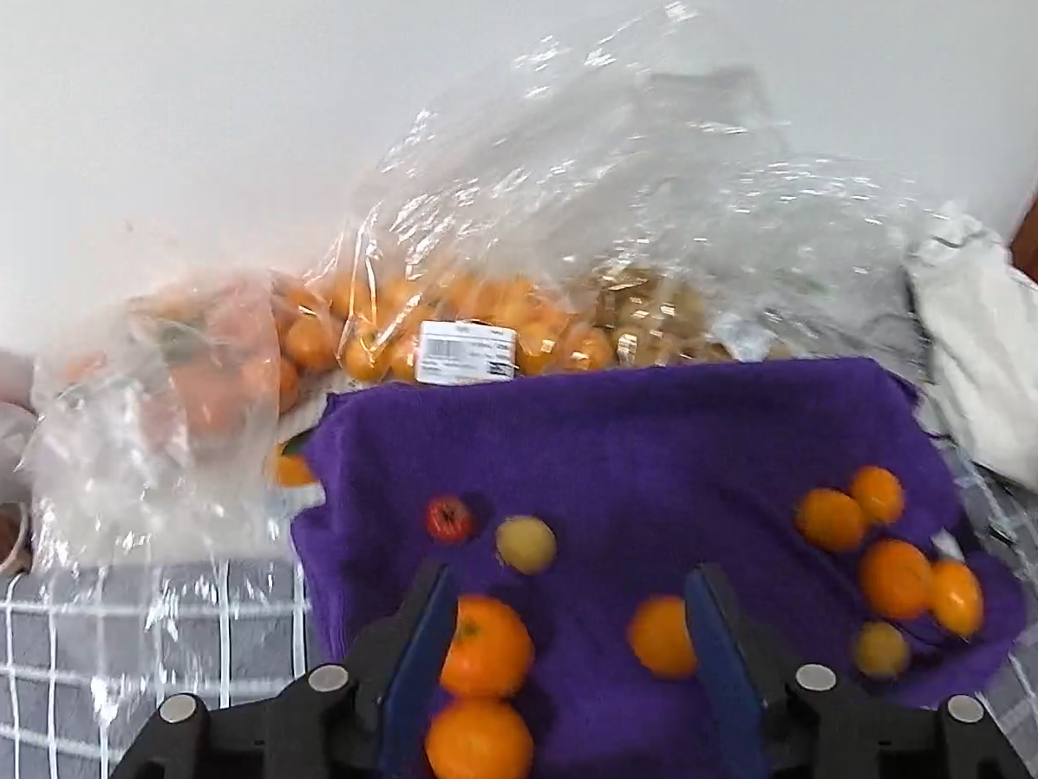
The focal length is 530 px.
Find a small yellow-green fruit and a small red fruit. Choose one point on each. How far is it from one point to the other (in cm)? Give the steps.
Small yellow-green fruit: at (525, 543), depth ≈ 23.8 cm
Small red fruit: at (447, 516), depth ≈ 24.3 cm
Gap across the image ≈ 3.8 cm
Depth gap = 24.3 − 23.8 = 0.5 cm
Distance = √(gap across the image² + depth gap²) = √(3.8² + 0.5²) = 3.8 cm
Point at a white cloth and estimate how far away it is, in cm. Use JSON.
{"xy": [996, 332], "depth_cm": 29.4}
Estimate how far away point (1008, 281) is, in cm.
29.7
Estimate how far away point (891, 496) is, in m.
0.260
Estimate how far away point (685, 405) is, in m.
0.301
